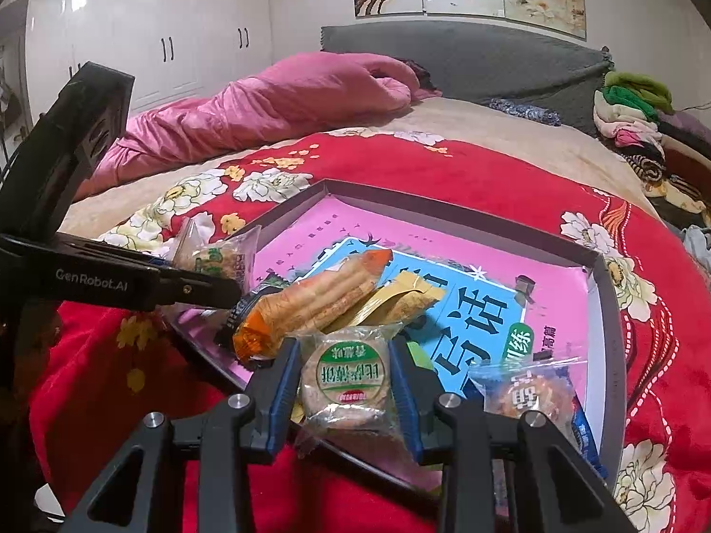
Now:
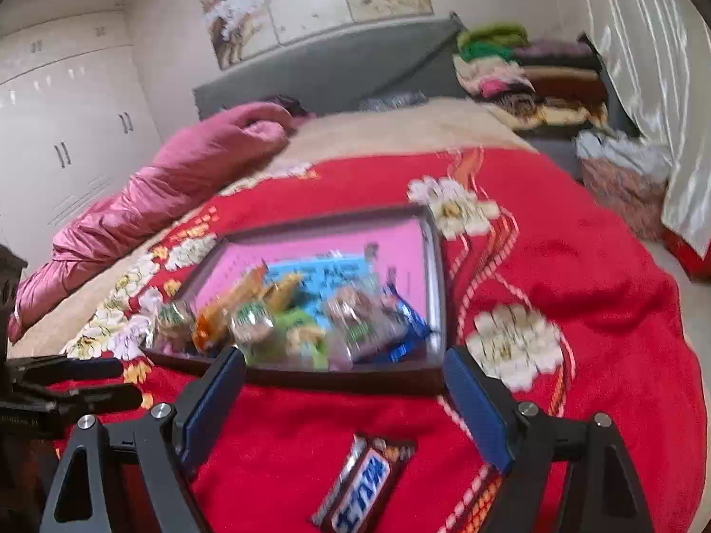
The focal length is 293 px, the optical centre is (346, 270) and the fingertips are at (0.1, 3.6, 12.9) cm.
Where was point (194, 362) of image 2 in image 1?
[219, 374]
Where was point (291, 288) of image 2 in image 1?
[419, 307]
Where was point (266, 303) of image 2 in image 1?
[380, 322]
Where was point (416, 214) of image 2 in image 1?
[585, 262]
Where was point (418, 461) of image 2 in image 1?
out of view
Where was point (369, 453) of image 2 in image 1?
out of view
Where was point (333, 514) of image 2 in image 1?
out of view
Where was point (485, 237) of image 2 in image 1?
[648, 331]
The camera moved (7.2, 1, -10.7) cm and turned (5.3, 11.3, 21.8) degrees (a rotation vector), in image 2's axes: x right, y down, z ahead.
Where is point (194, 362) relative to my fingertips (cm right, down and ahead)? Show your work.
In image 1: (219, 374)
Lens distortion: significant, but it mostly cancels in the depth
Without the rotation = (219, 374) rotated by (-5.3, -11.3, -21.8) degrees = (199, 476)
Parallax in y = 476 - 362 = 114 px
Pixels from centre = 476 - 270 = 206 px
Depth = (focal length * move down - pixels from centre * move ahead) / parallax = (293 * 1 - 206 * (-10.7)) / 114 = (293 - (-2204.2)) / 114 = 2497.2 / 114 = 21.9 cm
Right of the camera ≈ -13.2 cm
Down from the camera ≈ 8.0 cm
Offset = (right, down, depth) - fingertips = (-13.2, 8.0, 21.9) - (0.1, 3.6, 12.9) = (-13.3, 4.4, 9.0) cm
Is that point where the fingertips would close? no
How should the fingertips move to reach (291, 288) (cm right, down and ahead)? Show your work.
In image 1: (419, 307)
Lens distortion: small
Without the rotation = (419, 307) rotated by (-5.3, -11.3, -21.8) degrees = (375, 314)
Parallax in x = 375 - 291 = 84 px
Pixels from centre = 375 - 346 = 29 px
Depth = (focal length * move right - pixels from centre * move ahead) / parallax = (293 * 7.2 - 29 * (-10.7)) / 84 = (2109.6 - (-310.3)) / 84 = 2419.9 / 84 = 28.8 cm
Right of the camera ≈ -5.6 cm
Down from the camera ≈ 1.8 cm
Offset = (right, down, depth) - fingertips = (-5.6, 1.8, 28.8) - (0.1, 3.6, 12.9) = (-5.7, -1.8, 15.9) cm
Is that point where the fingertips would close? no
